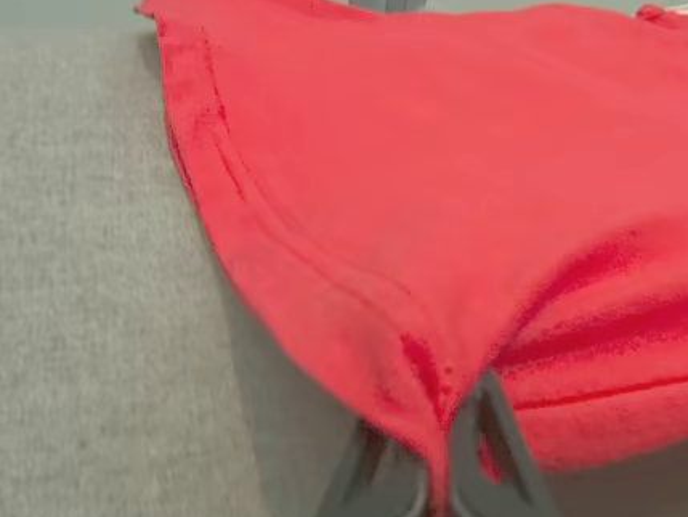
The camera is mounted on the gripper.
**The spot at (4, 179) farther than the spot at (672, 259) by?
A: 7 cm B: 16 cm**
A

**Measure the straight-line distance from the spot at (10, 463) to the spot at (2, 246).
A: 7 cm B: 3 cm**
A

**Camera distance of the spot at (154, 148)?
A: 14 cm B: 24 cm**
B

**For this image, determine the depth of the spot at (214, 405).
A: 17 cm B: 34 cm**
A

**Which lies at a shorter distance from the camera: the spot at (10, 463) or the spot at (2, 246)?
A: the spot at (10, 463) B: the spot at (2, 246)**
A

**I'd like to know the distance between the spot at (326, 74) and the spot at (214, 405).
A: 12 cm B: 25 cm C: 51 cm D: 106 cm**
A

